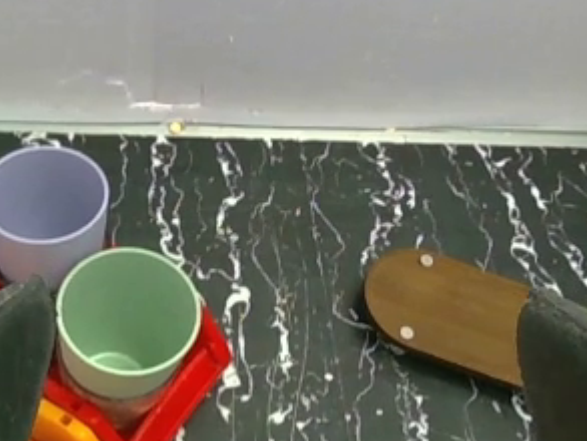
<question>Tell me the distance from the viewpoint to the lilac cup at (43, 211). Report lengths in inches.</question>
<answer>approx. 20.9in</answer>
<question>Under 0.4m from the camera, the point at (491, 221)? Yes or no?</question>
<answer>no</answer>
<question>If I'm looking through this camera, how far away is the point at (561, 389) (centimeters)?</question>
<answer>approx. 12.4cm</answer>
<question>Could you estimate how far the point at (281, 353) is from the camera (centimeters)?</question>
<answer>approx. 64.5cm</answer>
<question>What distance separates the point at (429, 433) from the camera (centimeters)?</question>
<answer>approx. 62.9cm</answer>
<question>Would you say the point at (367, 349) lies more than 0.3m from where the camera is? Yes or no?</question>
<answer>yes</answer>
